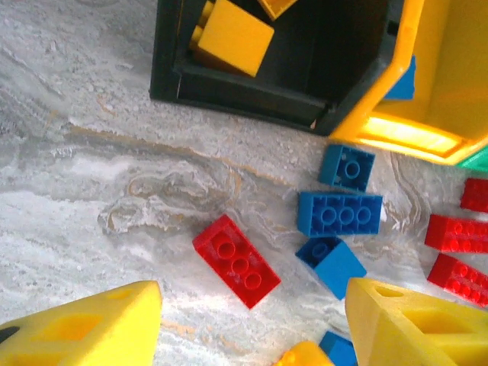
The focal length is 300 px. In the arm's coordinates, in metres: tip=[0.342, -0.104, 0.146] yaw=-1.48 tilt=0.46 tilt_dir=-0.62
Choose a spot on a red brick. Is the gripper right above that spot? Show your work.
Red brick: pixel (236, 261)
Going straight down, the gripper lands at: (196, 213)
Error right in the image ≈ 0.025 m
Error up in the image ≈ -0.032 m
Image right, in the arm's axes = (cos(yaw), sin(yaw)) = (cos(-1.48), sin(-1.48)) = (0.091, -0.996)
Image up, in the arm's axes = (-sin(yaw), cos(yaw)) = (0.996, 0.091)
Move = error right × image right + error up × image up = 0.025 × (0.091, -0.996) + (-0.032) × (0.996, 0.091) = (-0.030, -0.028) m
Target = tip + move = (0.342, -0.104) + (-0.030, -0.028) = (0.312, -0.132) m
Distance to move = √((-0.030)² + (-0.028)²) = 0.041 m
Lined up (within 0.02 m)? 0.041 ≥ 0.02, so no
